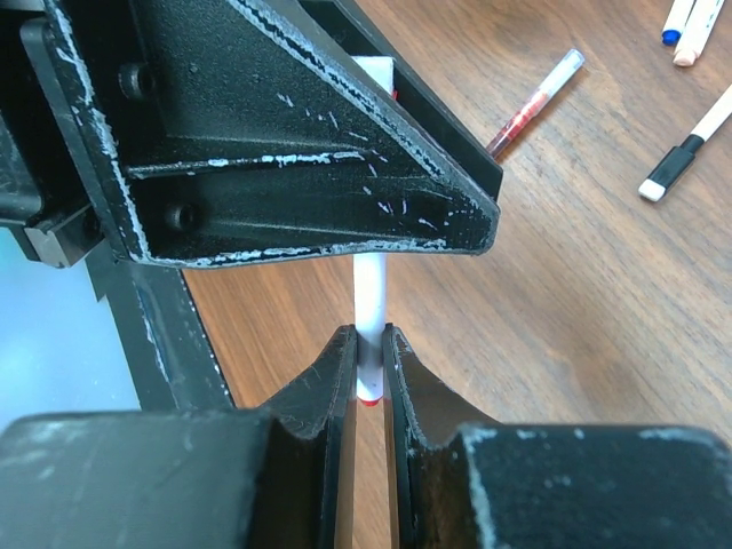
depth from camera for the spot at pixel <678, 299>
(in inches)
9.9
Please tell me the depth of the spot at pixel <485, 144> as seen from the camera. (in inches)
12.5
Which is more close to camera, the spot at pixel <573, 384> or the spot at pixel <220, 334>?
spot at pixel <573, 384>
I need to know which of the spot at pixel <478, 304> and the spot at pixel <157, 270> is farther from the camera.
spot at pixel <157, 270>
Checking: how far is the spot at pixel <567, 95> from my camera right now in inches?
11.6
